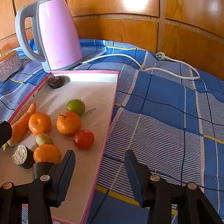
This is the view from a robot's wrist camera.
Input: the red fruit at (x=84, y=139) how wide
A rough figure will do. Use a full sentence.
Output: Edge to edge, the red fruit at (x=84, y=139) spans 3 cm.
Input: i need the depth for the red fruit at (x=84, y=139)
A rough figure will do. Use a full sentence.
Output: From the viewpoint of this photo, the red fruit at (x=84, y=139) is 18 cm away.
